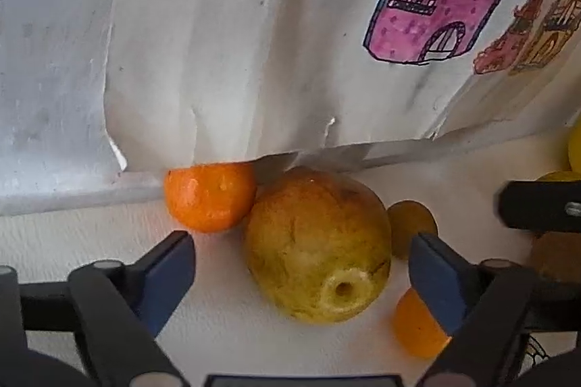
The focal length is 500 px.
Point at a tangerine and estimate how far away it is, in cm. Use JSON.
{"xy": [209, 195], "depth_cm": 16.8}
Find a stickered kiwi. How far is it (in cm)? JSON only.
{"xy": [569, 256], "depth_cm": 25.1}
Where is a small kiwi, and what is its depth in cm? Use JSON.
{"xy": [411, 219], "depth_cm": 22.5}
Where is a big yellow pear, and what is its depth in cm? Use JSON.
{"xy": [319, 246], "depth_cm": 14.9}
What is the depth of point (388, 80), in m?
0.206
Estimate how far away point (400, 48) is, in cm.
19.8
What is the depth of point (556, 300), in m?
0.084
